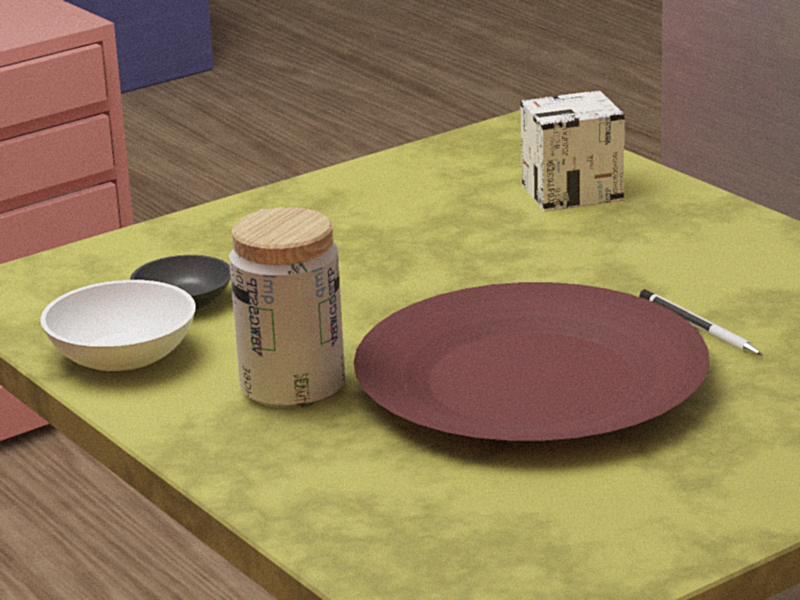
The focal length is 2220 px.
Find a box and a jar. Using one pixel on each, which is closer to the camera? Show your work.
Box: at (572, 150), depth ~ 180.7 cm
Jar: at (287, 307), depth ~ 148.8 cm
Depths: 148.8 < 180.7
Closer to the camera: jar
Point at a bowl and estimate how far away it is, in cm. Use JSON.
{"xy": [188, 275], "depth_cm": 171.5}
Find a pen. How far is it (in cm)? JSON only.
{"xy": [703, 324], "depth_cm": 160.4}
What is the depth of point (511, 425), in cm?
148.1
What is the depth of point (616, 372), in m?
1.547
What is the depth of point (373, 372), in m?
1.532
